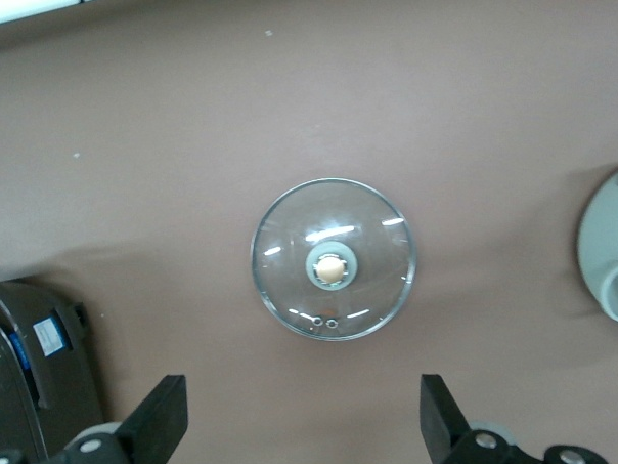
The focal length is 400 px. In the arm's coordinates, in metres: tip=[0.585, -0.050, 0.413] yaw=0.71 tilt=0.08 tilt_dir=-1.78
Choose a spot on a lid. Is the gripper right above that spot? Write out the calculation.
Lid: pixel (334, 247)
Spot straight below the gripper: (340, 238)
Error right in the image ≈ -0.007 m
Error up in the image ≈ -0.007 m
Image right, in the arm's axes = (cos(yaw), sin(yaw)) = (cos(0.71), sin(0.71)) = (0.758, 0.652)
Image up, in the arm's axes = (-sin(yaw), cos(yaw)) = (-0.652, 0.758)
Move = error right × image right + error up × image up = -0.007 × (0.758, 0.652) + (-0.007) × (-0.652, 0.758) = (-0.001, -0.010) m
Target = tip + move = (0.585, -0.050) + (-0.001, -0.010) = (0.584, -0.060) m
Distance to move = √((-0.001)² + (-0.010)²) = 0.010 m
Lined up (within 0.02 m)? 0.010 < 0.02, so yes
